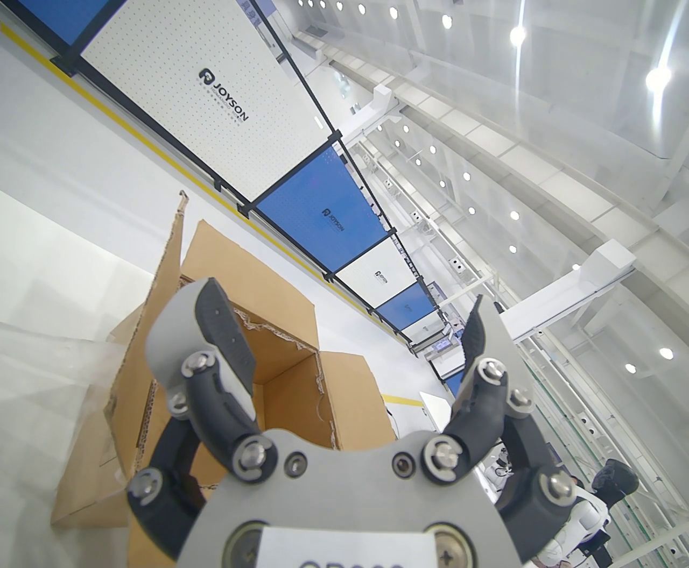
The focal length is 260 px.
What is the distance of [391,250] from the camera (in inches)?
146.12

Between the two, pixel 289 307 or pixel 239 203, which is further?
pixel 239 203

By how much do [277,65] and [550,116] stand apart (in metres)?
7.870

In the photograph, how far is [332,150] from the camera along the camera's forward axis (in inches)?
92.90

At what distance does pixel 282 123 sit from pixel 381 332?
3.652m

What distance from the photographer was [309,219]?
2861 mm

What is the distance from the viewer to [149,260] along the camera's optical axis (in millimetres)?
1250

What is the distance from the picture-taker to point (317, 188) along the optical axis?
260.4cm

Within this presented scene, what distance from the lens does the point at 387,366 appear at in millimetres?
3832

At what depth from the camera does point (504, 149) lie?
746.3 centimetres

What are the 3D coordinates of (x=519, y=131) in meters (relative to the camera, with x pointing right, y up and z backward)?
(4.907, 4.488, -7.243)

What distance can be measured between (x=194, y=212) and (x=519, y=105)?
8.896m

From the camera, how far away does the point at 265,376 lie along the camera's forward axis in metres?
0.550

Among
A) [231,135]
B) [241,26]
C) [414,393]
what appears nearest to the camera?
[241,26]

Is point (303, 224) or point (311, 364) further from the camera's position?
point (303, 224)

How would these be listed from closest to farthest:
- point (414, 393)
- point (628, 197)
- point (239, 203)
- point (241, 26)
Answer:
1. point (241, 26)
2. point (239, 203)
3. point (414, 393)
4. point (628, 197)

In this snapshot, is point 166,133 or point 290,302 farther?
point 166,133

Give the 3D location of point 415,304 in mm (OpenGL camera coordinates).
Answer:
(1288, -395, -5127)

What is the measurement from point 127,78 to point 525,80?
865.2 centimetres

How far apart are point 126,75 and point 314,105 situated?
1.270 meters

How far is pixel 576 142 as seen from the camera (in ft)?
20.220

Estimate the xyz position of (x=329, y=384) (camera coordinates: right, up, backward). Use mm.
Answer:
(-42, -193, -490)

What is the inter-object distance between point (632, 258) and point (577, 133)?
3.359 m
